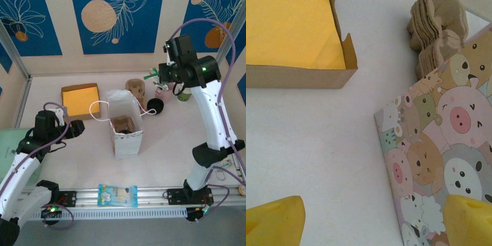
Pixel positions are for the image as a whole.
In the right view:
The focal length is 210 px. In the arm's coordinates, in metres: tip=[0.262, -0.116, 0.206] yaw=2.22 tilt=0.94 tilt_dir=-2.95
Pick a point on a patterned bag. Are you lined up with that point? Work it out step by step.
Patterned bag: pixel (455, 150)
Spot straight below the gripper: (291, 207)
Gap right in the image ~ 0.128 m
Gap up in the image ~ 0.052 m
Image right, in the arm's axes = (cos(yaw), sin(yaw)) = (cos(2.22), sin(2.22)) = (-0.605, 0.797)
Image up, in the arm's axes = (-sin(yaw), cos(yaw)) = (-0.797, -0.605)
Move = gap right * image right + gap up * image up = 0.128 * (-0.605, 0.797) + 0.052 * (-0.797, -0.605) = (-0.119, 0.071) m
Goal = tip + move = (0.262, -0.116) + (-0.119, 0.071) = (0.143, -0.045) m
Length of the move = sqrt((-0.119)**2 + 0.071**2) = 0.139 m
Lined up (within 0.02 m)? 0.139 >= 0.02, so no
